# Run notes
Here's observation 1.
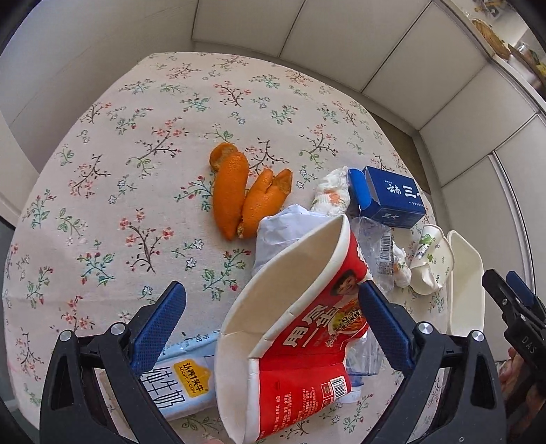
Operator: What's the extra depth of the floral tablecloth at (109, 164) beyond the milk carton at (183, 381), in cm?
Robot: 6.9 cm
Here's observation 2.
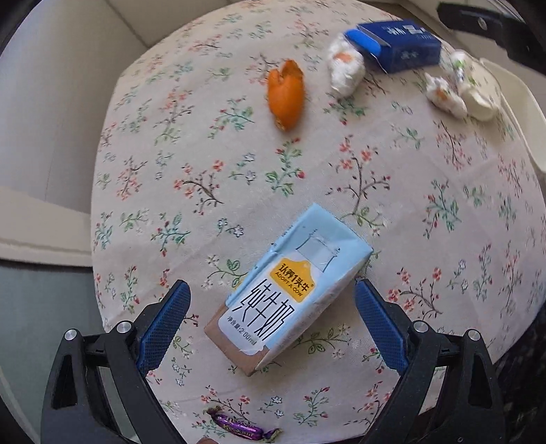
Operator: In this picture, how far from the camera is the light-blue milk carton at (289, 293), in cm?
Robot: 12.6 cm
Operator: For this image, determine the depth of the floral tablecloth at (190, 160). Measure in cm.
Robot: 19.4 cm
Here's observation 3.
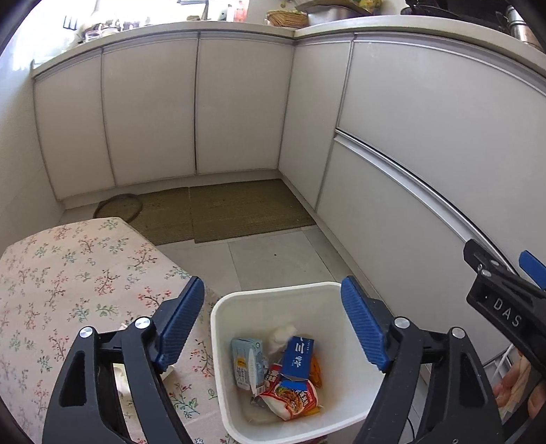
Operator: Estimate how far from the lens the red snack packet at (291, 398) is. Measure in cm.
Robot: 30.9 cm
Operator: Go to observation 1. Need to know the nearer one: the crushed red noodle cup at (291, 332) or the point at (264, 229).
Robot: the crushed red noodle cup at (291, 332)
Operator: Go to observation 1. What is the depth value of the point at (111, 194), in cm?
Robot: 16.7 cm
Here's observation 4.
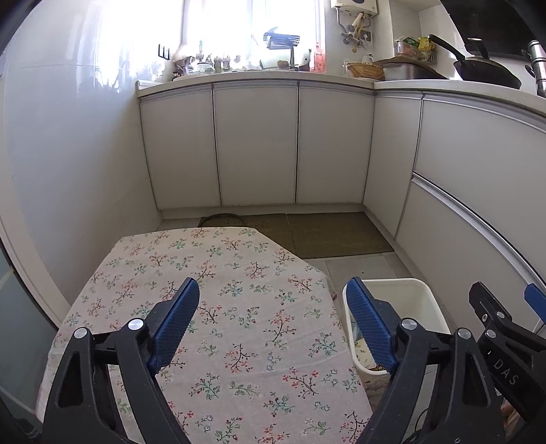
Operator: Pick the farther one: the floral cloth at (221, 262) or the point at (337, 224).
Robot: the point at (337, 224)
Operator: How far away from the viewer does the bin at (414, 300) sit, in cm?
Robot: 42.0 cm
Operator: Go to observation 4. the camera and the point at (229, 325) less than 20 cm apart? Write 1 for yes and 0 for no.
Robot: 0
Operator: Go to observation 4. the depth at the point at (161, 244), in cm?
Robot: 53.4 cm
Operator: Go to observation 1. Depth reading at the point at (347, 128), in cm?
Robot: 31.3 cm
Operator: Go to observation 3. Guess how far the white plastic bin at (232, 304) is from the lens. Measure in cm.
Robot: 29.2 cm
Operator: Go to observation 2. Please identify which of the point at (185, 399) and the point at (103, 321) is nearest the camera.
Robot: the point at (185, 399)
